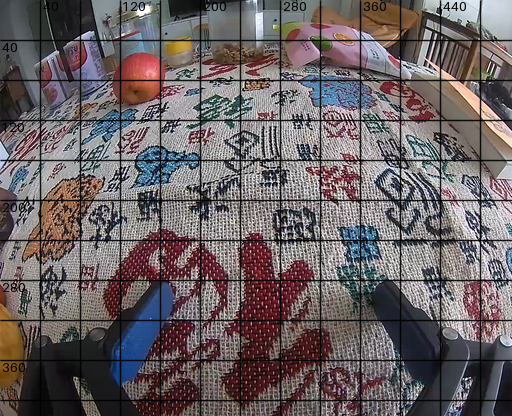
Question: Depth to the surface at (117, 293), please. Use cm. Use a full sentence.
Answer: The distance between the lens and the surface at (117, 293) is 11.2 cm.

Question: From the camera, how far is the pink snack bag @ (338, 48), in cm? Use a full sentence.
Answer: The distance between the lens and the pink snack bag @ (338, 48) is 25.5 cm.

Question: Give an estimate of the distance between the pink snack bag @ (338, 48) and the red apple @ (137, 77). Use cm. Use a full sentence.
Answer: Measured in 3D, the distance from the pink snack bag @ (338, 48) to the red apple @ (137, 77) is 25.6 cm.

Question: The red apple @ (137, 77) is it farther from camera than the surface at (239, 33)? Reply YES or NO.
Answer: NO

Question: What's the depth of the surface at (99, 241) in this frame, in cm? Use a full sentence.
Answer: The surface at (99, 241) has a depth from the camera of 13.3 cm.

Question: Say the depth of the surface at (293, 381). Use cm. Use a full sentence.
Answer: Relative to the camera, the surface at (293, 381) sits at a depth of 8.2 cm.

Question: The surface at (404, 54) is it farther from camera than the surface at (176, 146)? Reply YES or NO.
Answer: YES

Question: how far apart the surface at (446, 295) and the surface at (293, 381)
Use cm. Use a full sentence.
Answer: Between the surface at (446, 295) and the surface at (293, 381), the distance is 9.6 cm.

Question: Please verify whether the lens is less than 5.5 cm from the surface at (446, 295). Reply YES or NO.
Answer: NO

